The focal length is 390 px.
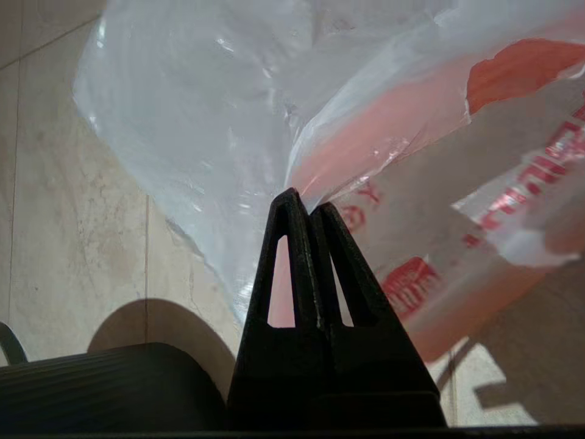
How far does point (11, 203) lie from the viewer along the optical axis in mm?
588

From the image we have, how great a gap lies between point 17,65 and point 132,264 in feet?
1.402

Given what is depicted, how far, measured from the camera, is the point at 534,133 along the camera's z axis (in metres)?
0.225

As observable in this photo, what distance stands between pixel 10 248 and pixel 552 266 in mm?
682

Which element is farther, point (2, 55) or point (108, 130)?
point (2, 55)

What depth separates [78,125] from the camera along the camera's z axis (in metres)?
0.513

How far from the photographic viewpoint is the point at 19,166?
583mm

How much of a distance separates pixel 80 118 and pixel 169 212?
0.230 meters

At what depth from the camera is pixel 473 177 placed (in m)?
0.241

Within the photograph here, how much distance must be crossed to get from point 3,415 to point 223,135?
0.249 meters

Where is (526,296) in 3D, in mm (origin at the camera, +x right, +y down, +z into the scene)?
(151, 49, 258)

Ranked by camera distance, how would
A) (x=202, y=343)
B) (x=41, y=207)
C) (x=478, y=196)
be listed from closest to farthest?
(x=478, y=196), (x=202, y=343), (x=41, y=207)

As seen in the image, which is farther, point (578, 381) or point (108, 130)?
point (108, 130)

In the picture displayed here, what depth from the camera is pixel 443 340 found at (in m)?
0.261

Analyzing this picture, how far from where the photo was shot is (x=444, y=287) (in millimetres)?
242

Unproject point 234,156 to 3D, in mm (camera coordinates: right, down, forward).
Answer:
(-49, -53, 326)

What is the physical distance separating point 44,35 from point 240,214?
1.581 ft

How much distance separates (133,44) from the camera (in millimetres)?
390

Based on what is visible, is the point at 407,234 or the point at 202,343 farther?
the point at 202,343

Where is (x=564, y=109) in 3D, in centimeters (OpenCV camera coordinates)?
(14.8, -6.0, 21.8)

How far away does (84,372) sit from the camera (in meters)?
0.299

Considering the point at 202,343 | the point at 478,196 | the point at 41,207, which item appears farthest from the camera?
the point at 41,207

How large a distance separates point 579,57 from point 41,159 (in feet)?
2.043
